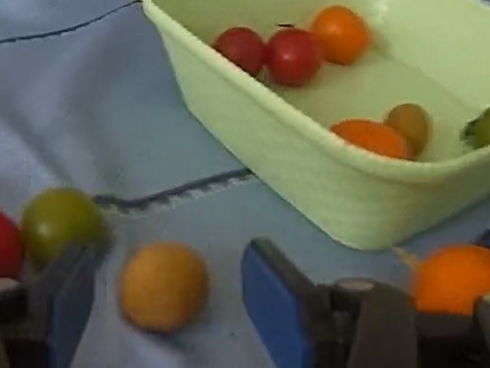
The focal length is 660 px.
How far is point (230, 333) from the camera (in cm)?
20.0
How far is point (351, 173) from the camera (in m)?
0.206
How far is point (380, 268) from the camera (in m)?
0.228
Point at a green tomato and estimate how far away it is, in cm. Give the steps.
Location: (61, 218)
Opposite edges: (23, 235), (99, 209)
Size in pixels = √((99 - 23)² + (235 - 209)²) = 80 px
Actual size ≈ 2.7 cm
Distance = focal length · actual size / size in pixels = 660 · 2.7 / 80 = 22.3 cm
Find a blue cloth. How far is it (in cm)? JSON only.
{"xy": [36, 74], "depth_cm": 32.9}
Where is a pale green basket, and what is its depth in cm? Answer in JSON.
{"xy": [453, 55], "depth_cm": 34.1}
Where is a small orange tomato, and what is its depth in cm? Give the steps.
Location: (340, 31)
Opposite edges: (327, 7), (355, 60)
Size in pixels = √((355 - 327)² + (60 - 7)²) = 60 px
Actual size ≈ 3.3 cm
Distance = focal length · actual size / size in pixels = 660 · 3.3 / 60 = 36.3 cm
